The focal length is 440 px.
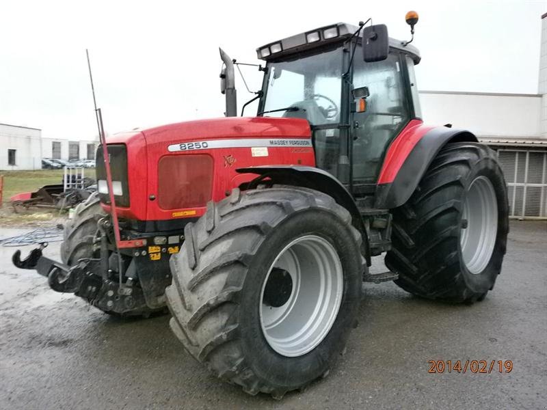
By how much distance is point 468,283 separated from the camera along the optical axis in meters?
3.98

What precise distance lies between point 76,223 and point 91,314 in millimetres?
887

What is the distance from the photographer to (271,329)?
287 cm

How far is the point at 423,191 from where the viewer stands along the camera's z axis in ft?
13.0

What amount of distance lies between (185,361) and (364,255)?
149 cm

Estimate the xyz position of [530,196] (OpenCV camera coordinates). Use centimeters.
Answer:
(655, -22, 1127)

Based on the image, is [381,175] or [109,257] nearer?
[109,257]

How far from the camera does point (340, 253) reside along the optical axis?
2.85m

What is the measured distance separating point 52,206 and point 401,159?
1033cm

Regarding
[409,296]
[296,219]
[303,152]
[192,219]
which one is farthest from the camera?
[409,296]

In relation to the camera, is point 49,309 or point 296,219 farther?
point 49,309

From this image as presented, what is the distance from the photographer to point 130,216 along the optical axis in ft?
9.61

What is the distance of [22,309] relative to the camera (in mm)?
4262

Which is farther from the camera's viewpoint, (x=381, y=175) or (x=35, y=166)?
(x=35, y=166)

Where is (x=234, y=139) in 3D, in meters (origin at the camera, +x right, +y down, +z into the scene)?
(-0.28, -0.47, 3.16)

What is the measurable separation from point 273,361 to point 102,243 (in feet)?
4.71

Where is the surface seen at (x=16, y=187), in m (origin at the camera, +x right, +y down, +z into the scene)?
(-11.69, -0.79, 20.19)

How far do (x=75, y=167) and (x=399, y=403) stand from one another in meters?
13.9

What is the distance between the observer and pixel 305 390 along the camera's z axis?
2.66 metres

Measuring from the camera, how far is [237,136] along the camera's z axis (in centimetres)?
317

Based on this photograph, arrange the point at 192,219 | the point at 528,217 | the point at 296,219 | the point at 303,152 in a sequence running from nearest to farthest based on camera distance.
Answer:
the point at 296,219, the point at 192,219, the point at 303,152, the point at 528,217

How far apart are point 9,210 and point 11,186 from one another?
10.2 metres

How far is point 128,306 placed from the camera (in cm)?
297
